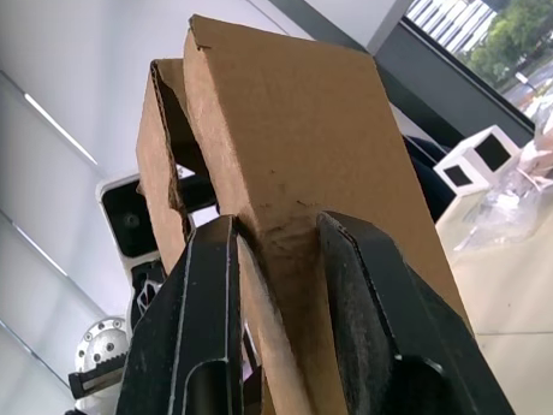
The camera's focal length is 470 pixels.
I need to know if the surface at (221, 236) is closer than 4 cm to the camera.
No
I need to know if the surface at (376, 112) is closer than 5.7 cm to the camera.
No
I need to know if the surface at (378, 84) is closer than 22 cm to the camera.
Yes
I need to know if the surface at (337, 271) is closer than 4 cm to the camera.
No
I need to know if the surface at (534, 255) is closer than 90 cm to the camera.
Yes
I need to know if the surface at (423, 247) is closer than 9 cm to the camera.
No
